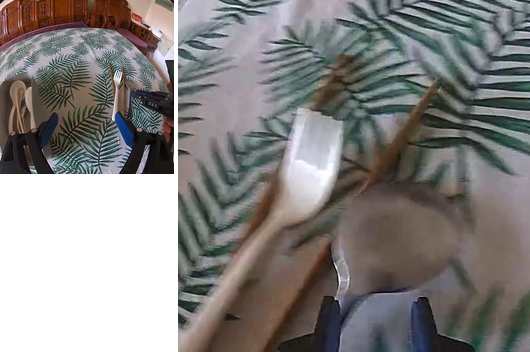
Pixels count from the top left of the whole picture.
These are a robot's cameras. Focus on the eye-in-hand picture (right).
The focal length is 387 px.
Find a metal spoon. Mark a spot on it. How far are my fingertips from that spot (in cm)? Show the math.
Where the fingertips would meet: at (378, 322), depth ≈ 12.9 cm
Metal spoon: at (406, 237), depth ≈ 13.9 cm
Ahead = object depth - fingertip depth = 13.9 - 12.9 = 1.0 cm
Right of the fingertips ≈ 1.0 cm
Down from the fingertips ≈ -2.9 cm
Total distance = sqrt(ahead^2 + right^2 + down^2) = sqrt(1.0^2 + 1.0^2 + (-2.9)^2) = 3.2 cm
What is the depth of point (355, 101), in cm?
18.1
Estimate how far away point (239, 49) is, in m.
0.220
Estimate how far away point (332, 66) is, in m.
0.195
